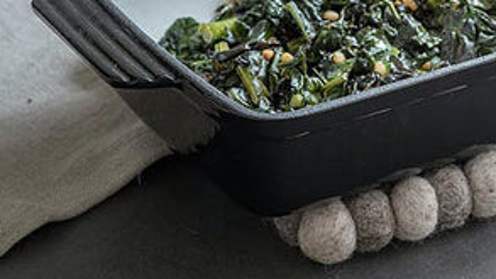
Report the longest visible dimension of the wool pom pom at column 413, row 208. (in millimetres) Number only. 26
